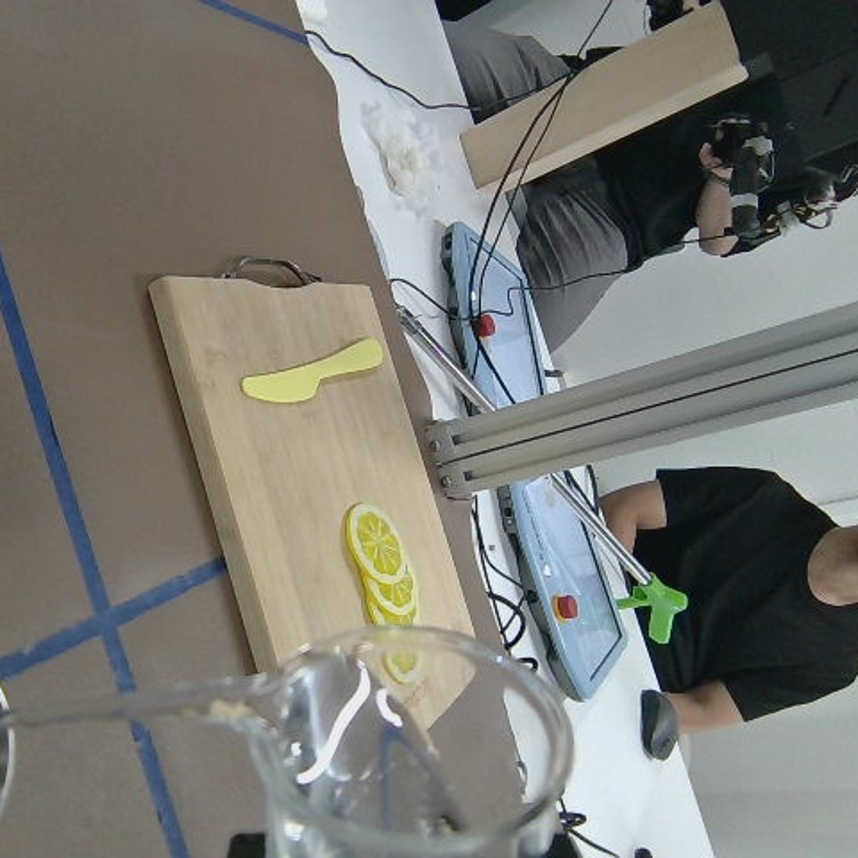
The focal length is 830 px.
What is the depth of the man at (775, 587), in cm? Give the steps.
Real size ≈ 45.1 cm
Endpoints: (739, 469), (810, 702)
Size in the image = √((810 - 739)² + (702 - 469)²) = 244 px
Depth = focal length · real size / size in the image = 830 · 45.1 / 244 = 153.4 cm
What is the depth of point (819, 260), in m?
2.182
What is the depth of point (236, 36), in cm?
65.2
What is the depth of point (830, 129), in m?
1.046
